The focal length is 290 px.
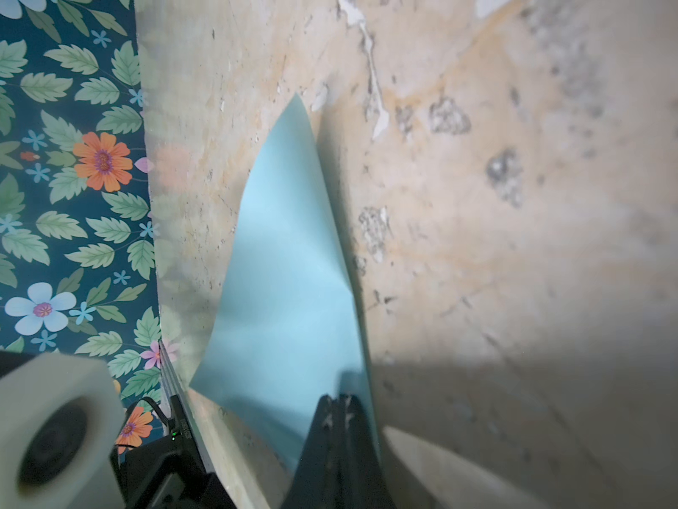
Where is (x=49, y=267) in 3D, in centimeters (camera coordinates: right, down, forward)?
(-54.7, 2.1, 51.7)

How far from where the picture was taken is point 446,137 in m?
0.064

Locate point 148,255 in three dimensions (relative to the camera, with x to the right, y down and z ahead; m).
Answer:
(-0.419, 0.001, 0.608)

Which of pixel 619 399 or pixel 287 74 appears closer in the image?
pixel 619 399

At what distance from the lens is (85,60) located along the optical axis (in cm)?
51.7

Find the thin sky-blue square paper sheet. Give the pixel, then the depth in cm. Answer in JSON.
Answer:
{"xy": [289, 264], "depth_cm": 10.9}

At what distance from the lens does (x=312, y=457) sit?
0.071 m

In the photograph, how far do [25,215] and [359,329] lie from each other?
2.304ft

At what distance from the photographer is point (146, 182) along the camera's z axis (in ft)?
1.919

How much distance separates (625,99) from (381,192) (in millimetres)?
47

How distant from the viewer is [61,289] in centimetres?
53.1

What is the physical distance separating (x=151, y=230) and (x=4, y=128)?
0.265 meters

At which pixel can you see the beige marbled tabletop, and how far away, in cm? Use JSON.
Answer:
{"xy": [482, 220], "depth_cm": 6.0}

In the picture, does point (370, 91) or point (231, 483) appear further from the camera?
point (231, 483)

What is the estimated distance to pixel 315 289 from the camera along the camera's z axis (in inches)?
3.90

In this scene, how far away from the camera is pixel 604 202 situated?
1.81 inches

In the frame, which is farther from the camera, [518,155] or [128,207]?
[128,207]

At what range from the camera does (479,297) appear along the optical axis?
0.061 metres

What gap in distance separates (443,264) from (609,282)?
2.8 centimetres
